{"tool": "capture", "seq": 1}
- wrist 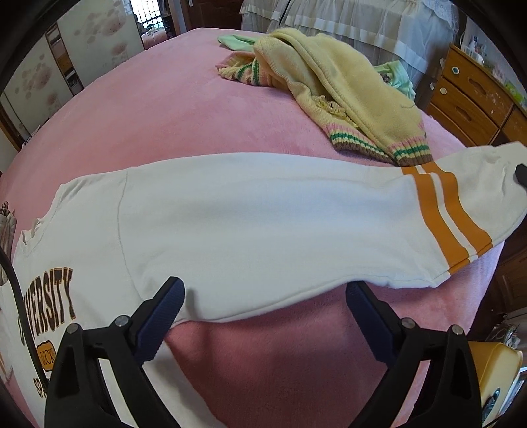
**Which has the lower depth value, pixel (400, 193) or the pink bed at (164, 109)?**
Pixel (400, 193) is nearer.

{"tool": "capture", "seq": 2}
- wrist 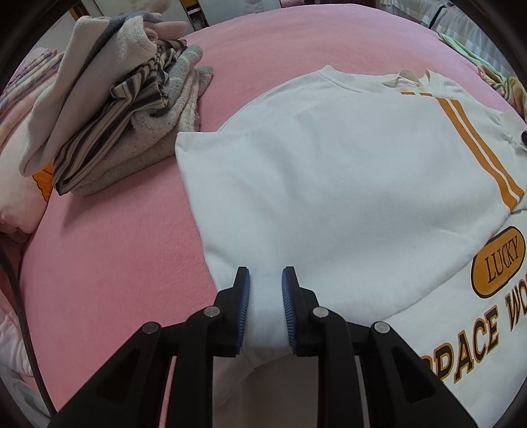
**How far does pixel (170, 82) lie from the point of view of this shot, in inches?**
It's about 8.1 in away.

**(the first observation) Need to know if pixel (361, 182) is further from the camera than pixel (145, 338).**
yes

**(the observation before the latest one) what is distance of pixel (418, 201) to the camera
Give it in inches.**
Estimated at 5.6 in.

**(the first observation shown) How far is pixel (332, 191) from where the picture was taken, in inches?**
That's 6.1 in.

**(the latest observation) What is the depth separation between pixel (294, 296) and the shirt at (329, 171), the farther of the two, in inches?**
The gap is 1.9 in.

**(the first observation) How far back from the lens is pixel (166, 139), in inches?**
Pixel (166, 139) sits about 9.0 in away.

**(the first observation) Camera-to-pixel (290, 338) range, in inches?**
It's 4.9 in away.

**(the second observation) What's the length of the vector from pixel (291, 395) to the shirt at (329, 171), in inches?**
Close to 6.6 in.

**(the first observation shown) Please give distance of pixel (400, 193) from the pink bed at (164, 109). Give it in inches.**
approx 13.8 in

